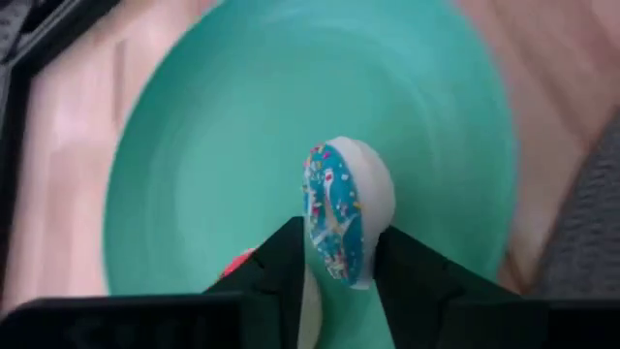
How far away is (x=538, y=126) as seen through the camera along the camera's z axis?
4.38 inches

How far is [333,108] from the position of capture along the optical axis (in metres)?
0.151

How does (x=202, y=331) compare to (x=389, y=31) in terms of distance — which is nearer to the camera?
(x=202, y=331)

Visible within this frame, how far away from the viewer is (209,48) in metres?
0.184

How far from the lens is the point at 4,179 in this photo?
0.300m

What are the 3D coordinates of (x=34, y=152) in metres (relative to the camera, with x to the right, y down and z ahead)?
(-0.274, -0.025, 0.306)

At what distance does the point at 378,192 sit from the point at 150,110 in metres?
0.159

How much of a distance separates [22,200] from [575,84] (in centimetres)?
41.1

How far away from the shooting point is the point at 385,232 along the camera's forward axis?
0.092m

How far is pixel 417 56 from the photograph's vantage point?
13.2 centimetres

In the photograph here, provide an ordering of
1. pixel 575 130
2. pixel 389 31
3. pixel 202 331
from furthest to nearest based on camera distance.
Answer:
pixel 389 31
pixel 575 130
pixel 202 331

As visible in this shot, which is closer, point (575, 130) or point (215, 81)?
point (575, 130)

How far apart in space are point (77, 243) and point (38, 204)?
84mm

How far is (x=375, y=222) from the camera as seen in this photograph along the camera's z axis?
8.6 cm

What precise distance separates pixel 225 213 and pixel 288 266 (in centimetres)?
10.3

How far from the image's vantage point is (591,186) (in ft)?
0.329

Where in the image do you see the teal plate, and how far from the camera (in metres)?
[202,145], 0.186 metres

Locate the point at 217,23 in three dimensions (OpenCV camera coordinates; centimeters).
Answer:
(-5.5, -8.9, 18.0)
